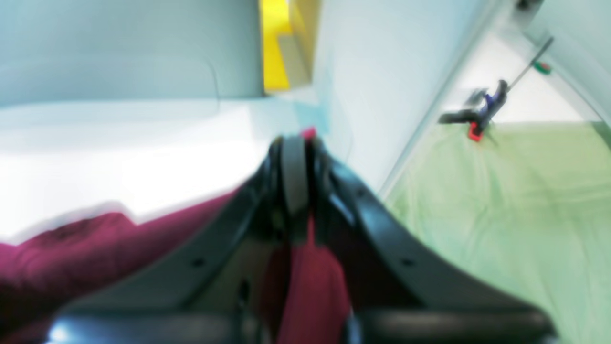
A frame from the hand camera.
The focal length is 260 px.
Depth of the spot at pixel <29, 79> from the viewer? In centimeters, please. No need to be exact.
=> 48 cm.
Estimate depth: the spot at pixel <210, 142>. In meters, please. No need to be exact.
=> 0.52 m.
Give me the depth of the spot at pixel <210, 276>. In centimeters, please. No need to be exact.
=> 5 cm.
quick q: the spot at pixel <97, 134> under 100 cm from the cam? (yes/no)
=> Yes.
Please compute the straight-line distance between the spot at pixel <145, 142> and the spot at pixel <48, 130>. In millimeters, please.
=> 179 mm.
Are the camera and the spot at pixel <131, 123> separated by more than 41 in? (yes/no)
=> No.
